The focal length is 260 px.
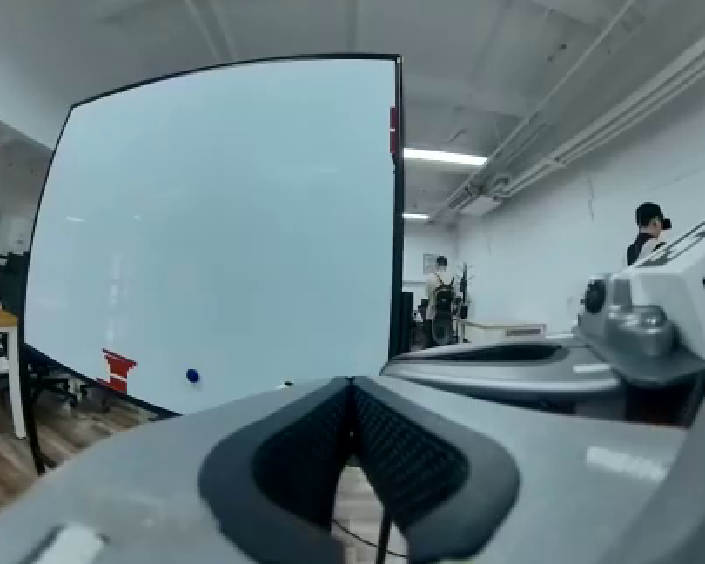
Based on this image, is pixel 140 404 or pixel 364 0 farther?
pixel 364 0

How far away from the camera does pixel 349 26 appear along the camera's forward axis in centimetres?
199.1

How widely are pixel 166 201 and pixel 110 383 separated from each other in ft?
1.699

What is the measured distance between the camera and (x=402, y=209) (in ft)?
1.644

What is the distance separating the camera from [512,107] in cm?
297.5

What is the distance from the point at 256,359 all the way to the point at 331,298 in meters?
0.203

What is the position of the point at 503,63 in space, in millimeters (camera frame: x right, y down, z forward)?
(1908, -2567, 2291)

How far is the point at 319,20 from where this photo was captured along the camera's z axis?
1895mm

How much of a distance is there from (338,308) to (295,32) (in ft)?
10.367

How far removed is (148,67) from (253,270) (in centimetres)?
388.6

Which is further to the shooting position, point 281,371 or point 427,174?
point 427,174

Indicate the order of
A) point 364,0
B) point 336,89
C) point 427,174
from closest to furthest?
point 336,89
point 364,0
point 427,174

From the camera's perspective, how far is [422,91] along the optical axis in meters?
2.880

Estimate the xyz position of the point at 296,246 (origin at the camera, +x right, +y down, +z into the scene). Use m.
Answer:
(-0.112, -0.070, 0.515)

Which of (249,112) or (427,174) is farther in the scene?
(427,174)

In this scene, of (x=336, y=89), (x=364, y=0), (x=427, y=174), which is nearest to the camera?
(x=336, y=89)

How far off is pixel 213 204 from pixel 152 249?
197 millimetres

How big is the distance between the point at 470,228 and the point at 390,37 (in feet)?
16.444

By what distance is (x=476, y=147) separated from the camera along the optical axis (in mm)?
4019

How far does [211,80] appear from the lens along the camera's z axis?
0.519m

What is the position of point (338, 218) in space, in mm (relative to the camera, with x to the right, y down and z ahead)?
(-27, -125, 507)

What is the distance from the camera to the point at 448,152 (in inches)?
163.54

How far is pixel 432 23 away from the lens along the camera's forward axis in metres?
1.907
